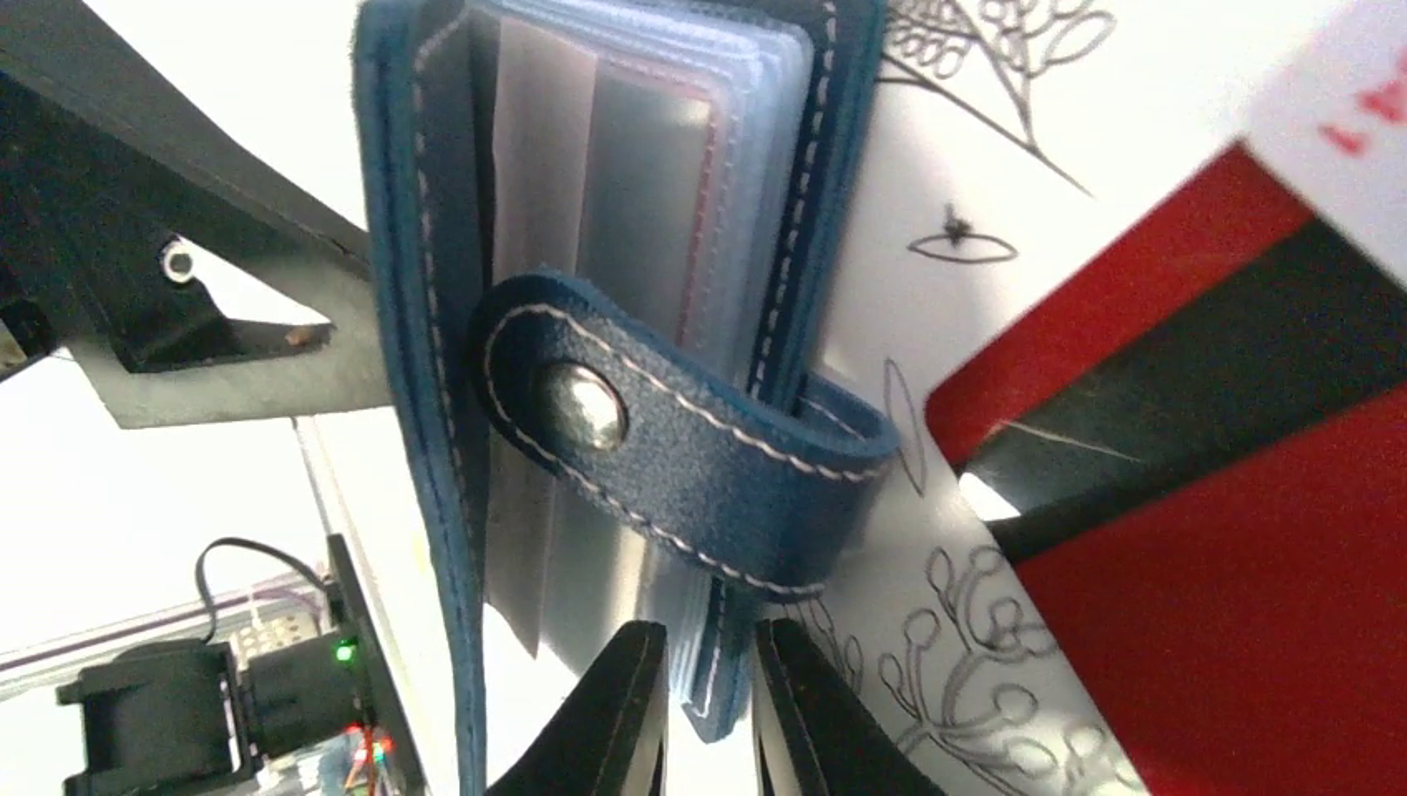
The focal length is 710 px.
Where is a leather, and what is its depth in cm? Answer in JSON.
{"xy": [740, 480], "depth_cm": 6.8}
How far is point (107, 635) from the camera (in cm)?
66.9
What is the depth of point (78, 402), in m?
0.559
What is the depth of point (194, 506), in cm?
66.2
